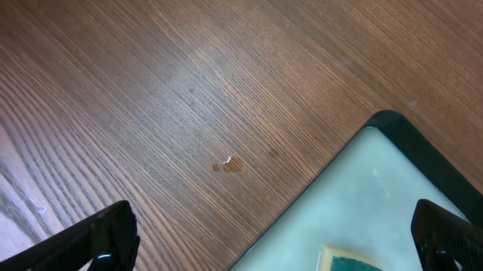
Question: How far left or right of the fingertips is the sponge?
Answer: right by 0.052 metres

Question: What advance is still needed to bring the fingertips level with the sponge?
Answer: approx. 0.098 metres

